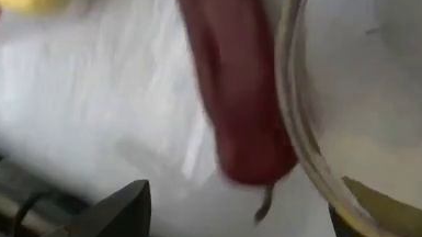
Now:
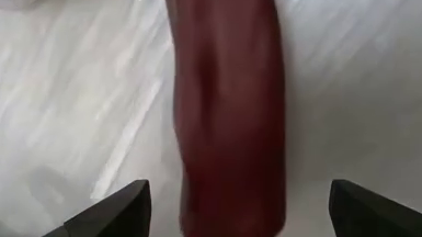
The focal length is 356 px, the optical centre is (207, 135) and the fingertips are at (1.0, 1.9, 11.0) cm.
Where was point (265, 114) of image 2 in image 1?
[264, 62]
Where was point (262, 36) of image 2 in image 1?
[247, 9]
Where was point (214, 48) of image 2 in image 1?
[211, 31]
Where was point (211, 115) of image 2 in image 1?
[218, 78]
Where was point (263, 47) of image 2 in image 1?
[249, 16]
